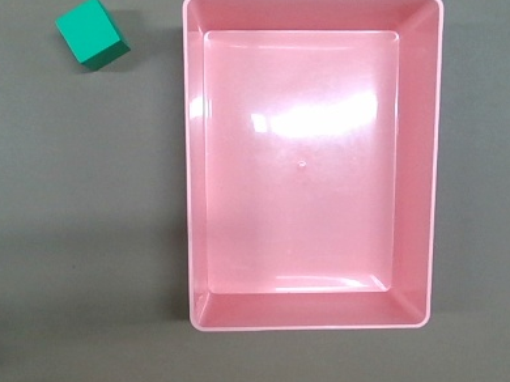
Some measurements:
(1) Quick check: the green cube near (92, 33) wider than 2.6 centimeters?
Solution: yes
